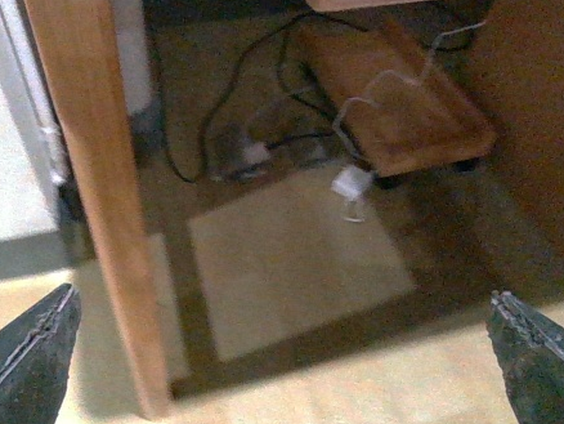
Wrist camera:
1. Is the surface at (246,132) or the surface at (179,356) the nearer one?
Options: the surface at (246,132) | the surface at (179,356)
the surface at (179,356)
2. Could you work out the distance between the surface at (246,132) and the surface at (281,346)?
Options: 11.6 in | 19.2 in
19.2 in
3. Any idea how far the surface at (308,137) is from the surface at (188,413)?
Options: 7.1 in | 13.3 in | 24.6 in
24.6 in
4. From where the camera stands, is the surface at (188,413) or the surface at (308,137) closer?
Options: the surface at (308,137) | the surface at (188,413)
the surface at (188,413)
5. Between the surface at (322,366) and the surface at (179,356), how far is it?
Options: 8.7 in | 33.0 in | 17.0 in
8.7 in
